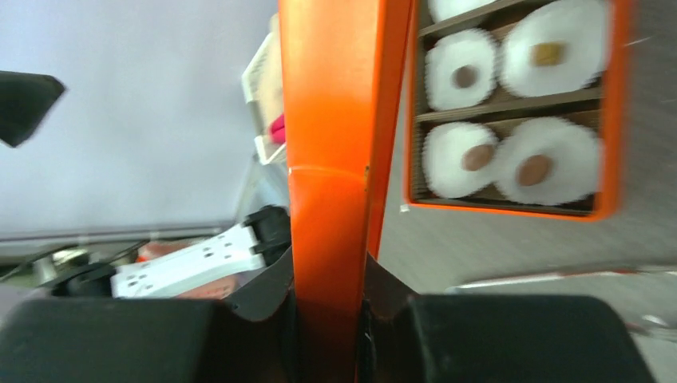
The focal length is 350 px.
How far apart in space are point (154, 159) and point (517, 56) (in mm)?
662

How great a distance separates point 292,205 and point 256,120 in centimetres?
62.2

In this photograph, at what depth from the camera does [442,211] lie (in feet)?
1.466

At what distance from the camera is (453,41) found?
1.333 ft

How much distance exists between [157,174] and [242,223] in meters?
0.333

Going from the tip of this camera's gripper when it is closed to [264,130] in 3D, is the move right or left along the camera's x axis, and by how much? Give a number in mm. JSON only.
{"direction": "left", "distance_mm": 125}

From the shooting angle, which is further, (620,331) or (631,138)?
(631,138)

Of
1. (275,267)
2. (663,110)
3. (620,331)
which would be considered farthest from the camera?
(663,110)

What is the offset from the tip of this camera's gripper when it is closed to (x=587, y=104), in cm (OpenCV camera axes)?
(22.7, -9.8, 15.2)

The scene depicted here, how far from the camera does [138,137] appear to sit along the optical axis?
0.656 metres

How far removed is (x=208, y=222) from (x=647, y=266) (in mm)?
853

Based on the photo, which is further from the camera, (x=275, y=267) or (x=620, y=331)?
(x=275, y=267)

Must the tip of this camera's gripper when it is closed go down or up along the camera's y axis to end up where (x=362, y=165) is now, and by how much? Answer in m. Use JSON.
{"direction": "up", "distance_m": 0.023}

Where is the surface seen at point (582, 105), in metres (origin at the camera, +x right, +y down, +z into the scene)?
(0.222, -0.081, 0.306)

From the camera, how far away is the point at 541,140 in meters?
0.347

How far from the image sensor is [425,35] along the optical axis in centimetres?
41.3

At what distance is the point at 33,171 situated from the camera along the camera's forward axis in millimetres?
599

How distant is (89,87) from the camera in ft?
1.829

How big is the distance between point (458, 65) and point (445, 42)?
33 millimetres

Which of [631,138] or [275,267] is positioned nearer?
[275,267]

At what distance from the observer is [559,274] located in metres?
0.345

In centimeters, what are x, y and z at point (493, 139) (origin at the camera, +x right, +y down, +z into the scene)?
(17.5, -6.2, 37.7)

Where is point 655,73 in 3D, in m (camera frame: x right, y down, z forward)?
(0.274, -0.104, 0.292)

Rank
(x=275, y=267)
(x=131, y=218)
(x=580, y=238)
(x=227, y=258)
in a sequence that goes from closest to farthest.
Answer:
(x=275, y=267) < (x=580, y=238) < (x=227, y=258) < (x=131, y=218)

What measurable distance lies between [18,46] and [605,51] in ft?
2.330

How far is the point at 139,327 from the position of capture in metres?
0.032

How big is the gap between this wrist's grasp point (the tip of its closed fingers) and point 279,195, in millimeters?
597
